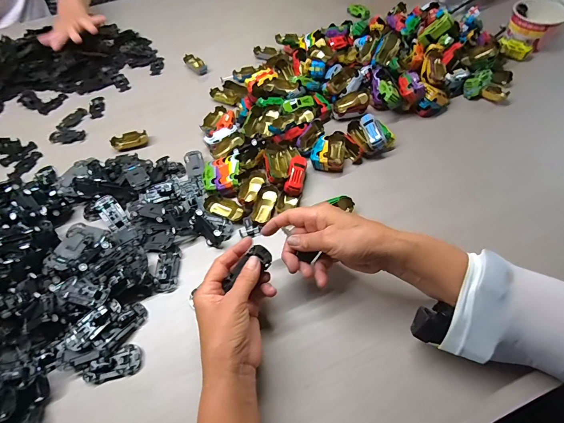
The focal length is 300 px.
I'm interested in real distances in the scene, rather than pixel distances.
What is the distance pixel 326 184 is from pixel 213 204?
18.5 cm

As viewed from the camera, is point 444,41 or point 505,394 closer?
point 505,394

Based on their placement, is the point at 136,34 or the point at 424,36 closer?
the point at 424,36

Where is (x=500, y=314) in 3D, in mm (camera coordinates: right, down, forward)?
(210, 99, 291)

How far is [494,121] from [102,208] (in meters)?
0.718

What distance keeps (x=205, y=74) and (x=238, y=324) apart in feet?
1.894

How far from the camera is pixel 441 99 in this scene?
536 millimetres

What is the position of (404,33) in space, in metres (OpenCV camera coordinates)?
(0.240, -0.350, 0.595)

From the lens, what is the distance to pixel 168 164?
0.512 metres

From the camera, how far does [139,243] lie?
1.421 feet

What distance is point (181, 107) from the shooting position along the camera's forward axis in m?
0.620

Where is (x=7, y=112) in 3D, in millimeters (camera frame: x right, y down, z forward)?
(-573, -208, 633)

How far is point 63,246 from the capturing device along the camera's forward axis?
419 millimetres

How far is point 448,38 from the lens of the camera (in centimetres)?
57.0

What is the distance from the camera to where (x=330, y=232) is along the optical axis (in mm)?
319

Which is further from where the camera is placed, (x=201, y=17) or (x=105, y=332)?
(x=201, y=17)

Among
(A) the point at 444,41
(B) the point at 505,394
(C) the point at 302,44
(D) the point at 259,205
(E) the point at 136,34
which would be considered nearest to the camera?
(B) the point at 505,394

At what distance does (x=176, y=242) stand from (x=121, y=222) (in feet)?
0.314

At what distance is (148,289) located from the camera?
0.401 m

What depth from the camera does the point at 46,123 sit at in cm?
60.2

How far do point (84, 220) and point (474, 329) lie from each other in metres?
0.545

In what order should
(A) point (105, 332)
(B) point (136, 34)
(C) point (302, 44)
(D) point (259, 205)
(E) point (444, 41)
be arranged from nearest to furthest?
(A) point (105, 332)
(D) point (259, 205)
(E) point (444, 41)
(C) point (302, 44)
(B) point (136, 34)

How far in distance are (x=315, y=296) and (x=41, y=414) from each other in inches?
13.33
